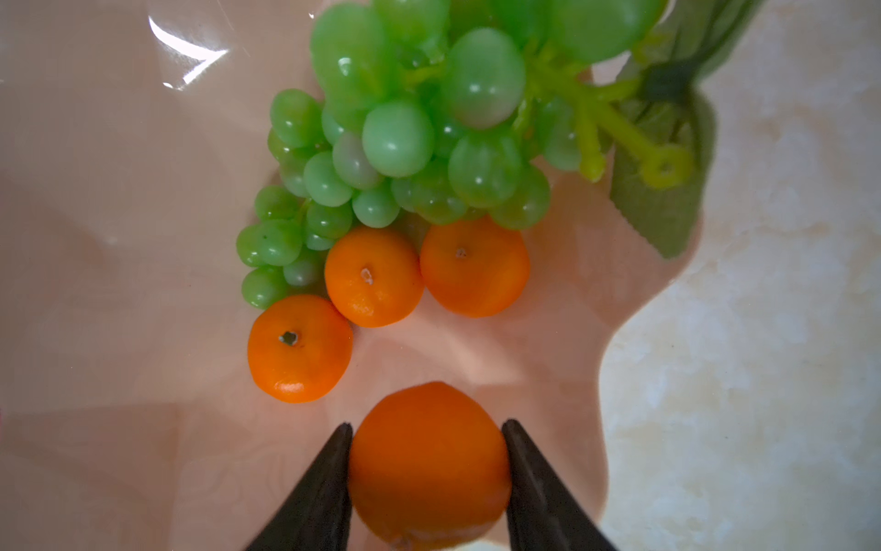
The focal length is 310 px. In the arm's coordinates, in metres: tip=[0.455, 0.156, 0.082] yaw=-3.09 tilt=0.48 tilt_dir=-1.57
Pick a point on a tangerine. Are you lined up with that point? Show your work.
Tangerine: at (429, 469)
Where the gripper would land: (432, 442)
Gap right in the picture ≈ -0.001 m
Gap up in the picture ≈ 0.006 m (measured in the arm's xy plane; from this camera angle, the point appears below the landing spot)
Picture right, in the arm's axes = (cos(yaw), sin(yaw)) = (cos(-3.09), sin(-3.09)) = (-0.999, -0.052)
Picture up, in the arm's axes = (-sin(yaw), cos(yaw)) = (0.052, -0.999)
Move = gap right × picture right + gap up × picture up = -0.001 × (-0.999, -0.052) + 0.006 × (0.052, -0.999) = (0.001, -0.006) m
Goal = tip + move = (0.455, 0.156) + (0.001, -0.006) = (0.456, 0.150) m
Distance to move = √(0.001² + (-0.006)²) = 0.006 m
Lined up (within 0.02 m)? 0.006 < 0.02, so yes
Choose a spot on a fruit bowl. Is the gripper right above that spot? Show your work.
Fruit bowl: at (145, 437)
Where the gripper would land: (432, 442)
Gap right in the picture ≈ -0.112 m
Gap up in the picture ≈ -0.011 m
Picture right, in the arm's axes = (cos(yaw), sin(yaw)) = (cos(-3.09), sin(-3.09)) = (-0.999, -0.052)
Picture up, in the arm's axes = (-sin(yaw), cos(yaw)) = (0.052, -0.999)
Move = gap right × picture right + gap up × picture up = -0.112 × (-0.999, -0.052) + (-0.011) × (0.052, -0.999) = (0.111, 0.017) m
Goal = tip + move = (0.455, 0.156) + (0.111, 0.017) = (0.566, 0.173) m
Distance to move = √(0.111² + 0.017²) = 0.112 m
Lined up (within 0.02 m)? 0.112 ≥ 0.02, so no
